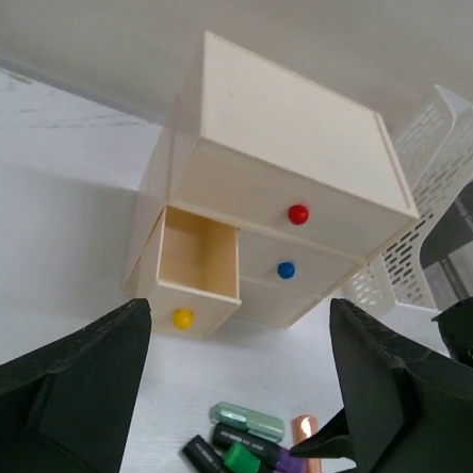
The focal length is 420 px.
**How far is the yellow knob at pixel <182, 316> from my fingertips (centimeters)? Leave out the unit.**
21.3

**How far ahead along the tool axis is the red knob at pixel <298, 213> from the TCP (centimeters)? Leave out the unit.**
18.8

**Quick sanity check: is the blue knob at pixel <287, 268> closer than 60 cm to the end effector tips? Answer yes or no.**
yes

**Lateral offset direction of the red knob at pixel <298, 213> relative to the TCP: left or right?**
right

